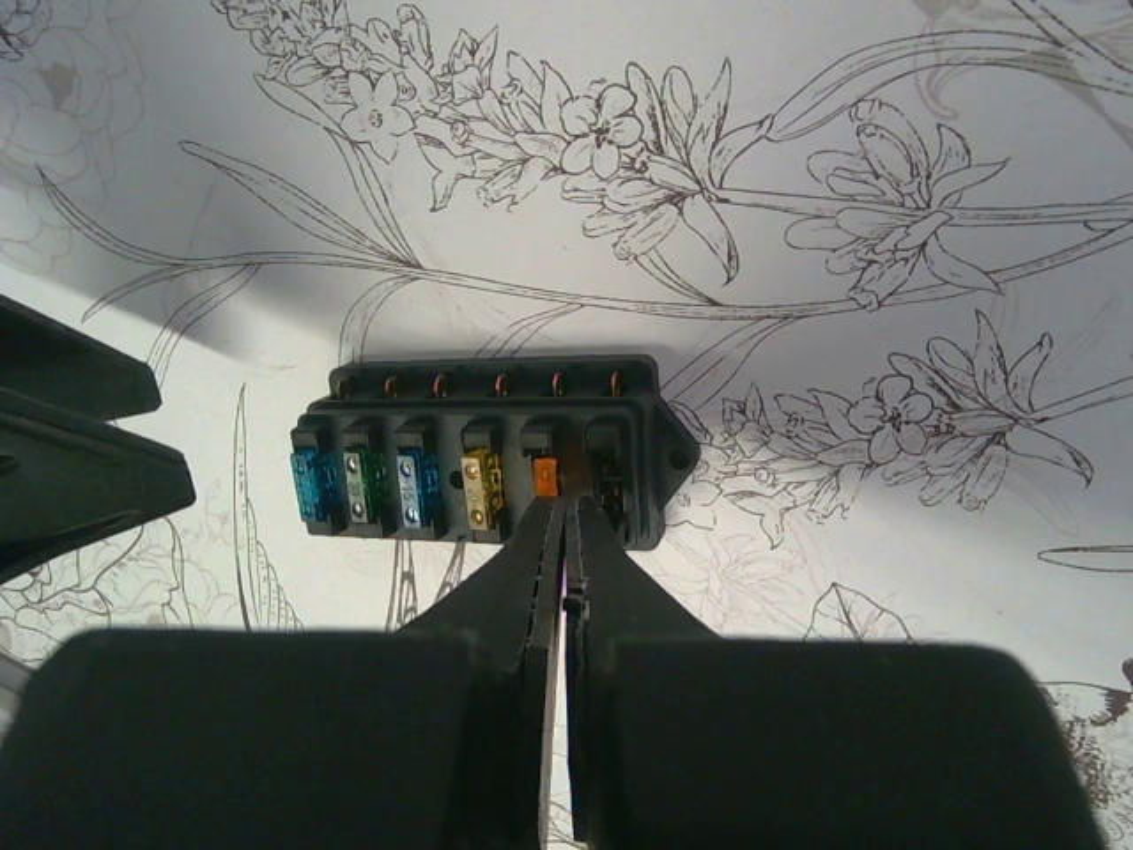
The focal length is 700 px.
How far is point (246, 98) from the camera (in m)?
0.19
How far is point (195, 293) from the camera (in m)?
0.21
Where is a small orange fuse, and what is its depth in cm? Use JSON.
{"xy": [544, 468], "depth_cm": 16.5}
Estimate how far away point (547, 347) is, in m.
0.19
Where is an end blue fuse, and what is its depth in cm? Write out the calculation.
Location: (316, 479)
Edge pixels: (310, 448), (322, 522)
Apparent size = sqrt((322 - 310)**2 + (522 - 448)**2) = 75 px
Physical size ~ 2.0 cm
Distance from the camera = focal length * physical size / apparent size = 700 * 2.0 / 75 = 18.7 cm
